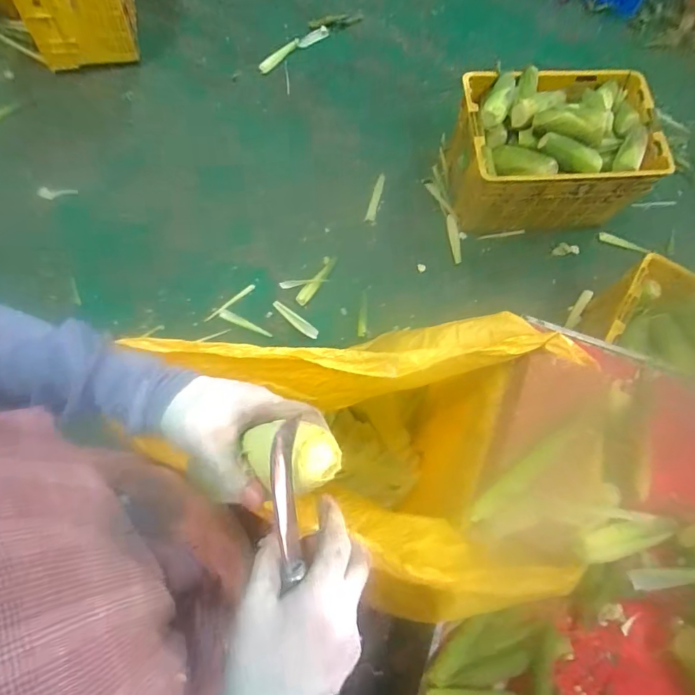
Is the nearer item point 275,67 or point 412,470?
point 412,470

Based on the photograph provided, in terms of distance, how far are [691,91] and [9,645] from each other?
2.544 meters

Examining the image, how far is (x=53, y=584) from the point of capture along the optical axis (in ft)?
0.586

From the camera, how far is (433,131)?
1.608m

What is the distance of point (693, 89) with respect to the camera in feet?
5.926

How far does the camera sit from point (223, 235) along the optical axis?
1.446 m

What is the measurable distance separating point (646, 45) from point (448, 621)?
7.246 feet

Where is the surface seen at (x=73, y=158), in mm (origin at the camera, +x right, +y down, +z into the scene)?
(-985, -680, 1573)

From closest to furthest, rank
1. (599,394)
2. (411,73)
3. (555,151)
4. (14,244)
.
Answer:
(599,394), (555,151), (14,244), (411,73)

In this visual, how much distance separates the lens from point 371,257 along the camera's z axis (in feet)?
4.711

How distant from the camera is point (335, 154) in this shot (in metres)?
1.547

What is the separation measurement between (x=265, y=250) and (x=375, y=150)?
1.718ft

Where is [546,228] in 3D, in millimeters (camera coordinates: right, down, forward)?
(659, -394, 1449)

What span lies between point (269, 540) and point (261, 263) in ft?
3.959

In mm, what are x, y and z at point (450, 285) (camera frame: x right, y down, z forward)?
(334, -202, 1420)

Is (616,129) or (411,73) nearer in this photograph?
(616,129)

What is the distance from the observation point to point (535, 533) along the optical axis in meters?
0.500

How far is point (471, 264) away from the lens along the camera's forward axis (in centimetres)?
144.9

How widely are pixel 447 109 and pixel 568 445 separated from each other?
4.888 feet

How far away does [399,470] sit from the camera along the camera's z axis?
0.943 metres

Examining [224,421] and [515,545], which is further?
[515,545]

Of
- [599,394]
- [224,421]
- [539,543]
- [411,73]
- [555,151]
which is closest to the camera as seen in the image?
[224,421]

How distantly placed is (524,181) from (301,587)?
4.086 feet
